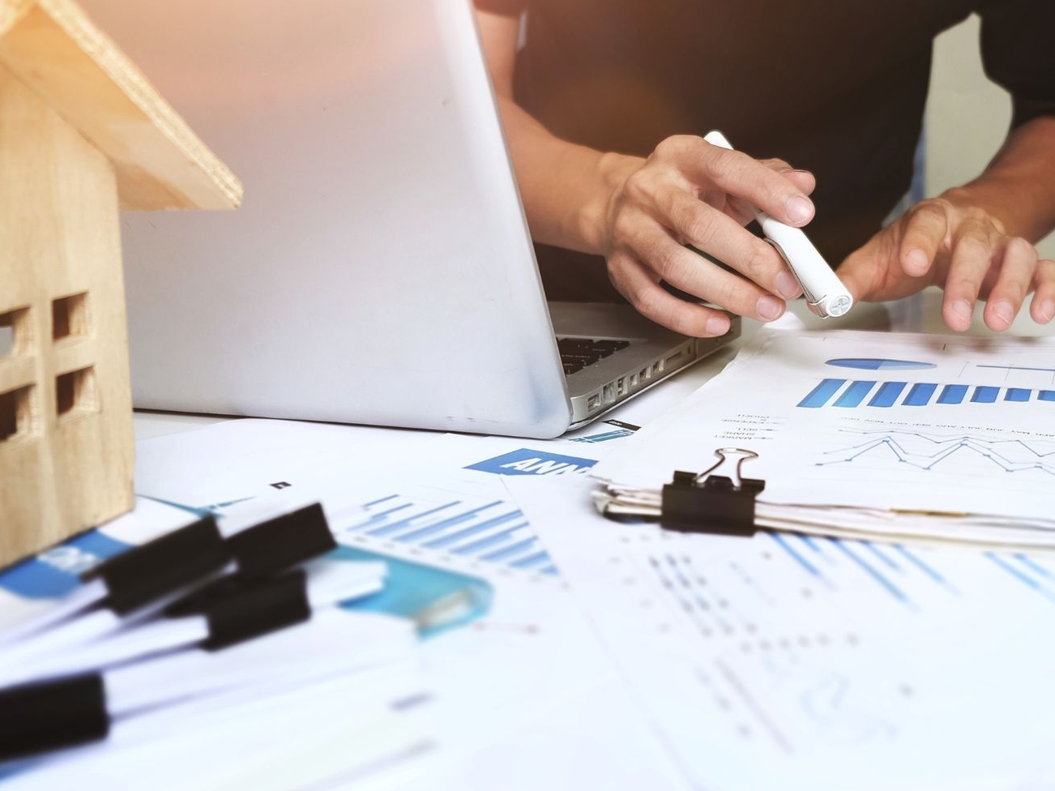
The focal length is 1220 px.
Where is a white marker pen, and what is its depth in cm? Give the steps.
Location: (801, 258)
Endpoints: (709, 134), (841, 313)
Size in the image = sqrt((841 - 709)**2 + (313 - 134)**2) = 222 px
Physical size ~ 11.4 cm
Distance from the camera = focal length * physical size / size in the image = 1220 * 11.4 / 222 = 62.6 cm
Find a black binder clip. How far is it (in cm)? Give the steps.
Location: (712, 498)
Endpoints: (661, 521), (762, 481)
Size in the image = sqrt((762 - 661)**2 + (521 - 481)**2) = 109 px
Physical size ~ 4.2 cm
Distance from the camera = focal length * physical size / size in the image = 1220 * 4.2 / 109 = 47.0 cm
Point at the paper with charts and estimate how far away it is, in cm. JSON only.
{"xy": [963, 438], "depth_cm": 54.4}
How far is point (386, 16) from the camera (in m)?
0.489
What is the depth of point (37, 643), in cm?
38.0
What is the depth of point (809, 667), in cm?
37.9
